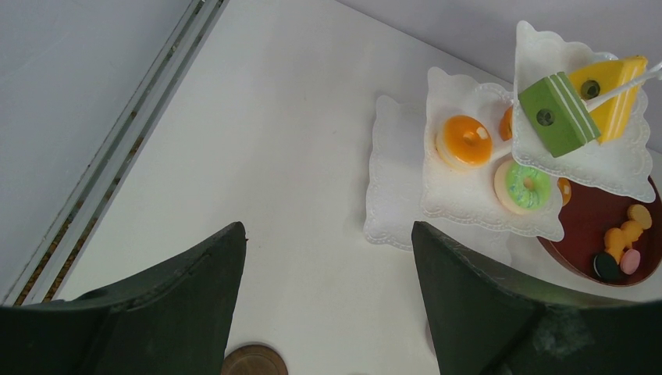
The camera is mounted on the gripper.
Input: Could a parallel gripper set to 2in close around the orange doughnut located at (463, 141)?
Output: no
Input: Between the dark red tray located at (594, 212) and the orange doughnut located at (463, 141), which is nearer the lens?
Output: the orange doughnut
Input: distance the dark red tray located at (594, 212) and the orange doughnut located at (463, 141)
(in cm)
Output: 41.0cm
